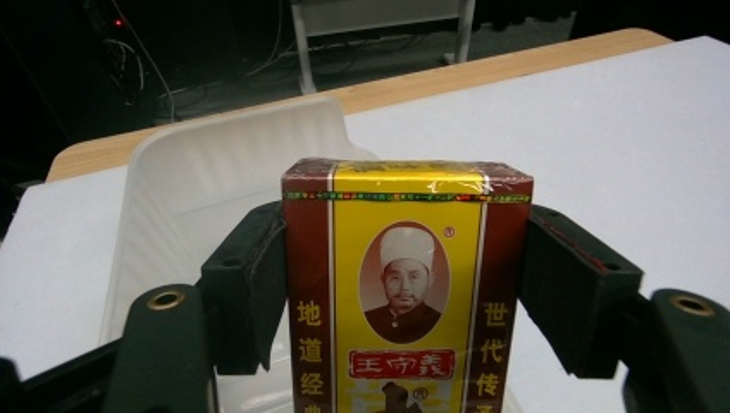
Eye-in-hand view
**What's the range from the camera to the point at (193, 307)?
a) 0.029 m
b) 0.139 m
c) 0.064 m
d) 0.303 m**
c) 0.064 m

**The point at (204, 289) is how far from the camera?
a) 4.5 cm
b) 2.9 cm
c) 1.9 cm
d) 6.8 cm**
d) 6.8 cm

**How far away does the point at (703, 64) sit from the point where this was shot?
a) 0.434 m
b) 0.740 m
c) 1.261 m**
a) 0.434 m

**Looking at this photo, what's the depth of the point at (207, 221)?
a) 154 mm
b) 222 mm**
b) 222 mm

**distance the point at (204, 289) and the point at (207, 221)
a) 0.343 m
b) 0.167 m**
b) 0.167 m

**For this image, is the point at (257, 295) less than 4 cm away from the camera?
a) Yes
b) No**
b) No

